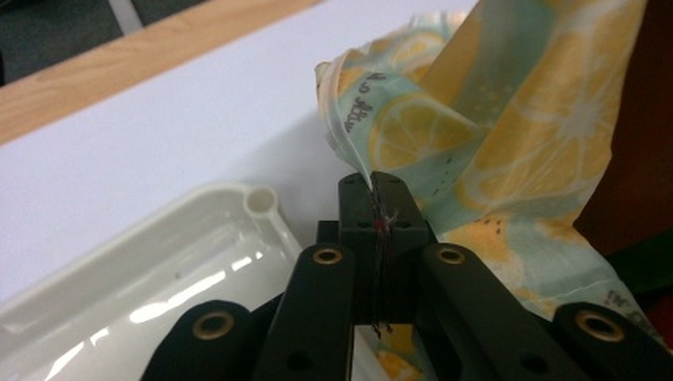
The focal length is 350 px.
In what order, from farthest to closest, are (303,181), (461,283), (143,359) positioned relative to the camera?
(303,181)
(143,359)
(461,283)

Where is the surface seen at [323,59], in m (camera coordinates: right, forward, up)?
(-0.010, 0.249, 0.095)

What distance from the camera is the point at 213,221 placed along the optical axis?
7.11 inches

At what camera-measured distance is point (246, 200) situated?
0.158 meters

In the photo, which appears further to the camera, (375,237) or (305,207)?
(305,207)

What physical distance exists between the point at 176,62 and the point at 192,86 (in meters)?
0.056

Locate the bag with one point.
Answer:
[478,134]

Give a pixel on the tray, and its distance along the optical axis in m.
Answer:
[161, 270], 0.180 m

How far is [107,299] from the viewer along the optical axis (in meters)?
0.174

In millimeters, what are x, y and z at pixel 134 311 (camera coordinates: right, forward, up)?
(-103, 175, -62)

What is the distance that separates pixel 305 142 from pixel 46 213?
160 mm

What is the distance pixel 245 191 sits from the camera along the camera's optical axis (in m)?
0.160

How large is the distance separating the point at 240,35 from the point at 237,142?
0.123m

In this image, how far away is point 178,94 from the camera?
240mm

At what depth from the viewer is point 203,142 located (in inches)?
8.74

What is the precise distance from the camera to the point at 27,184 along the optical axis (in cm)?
21.3

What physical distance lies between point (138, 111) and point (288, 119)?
0.342 ft

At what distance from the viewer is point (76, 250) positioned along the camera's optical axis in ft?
0.634

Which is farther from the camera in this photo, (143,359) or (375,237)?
(143,359)
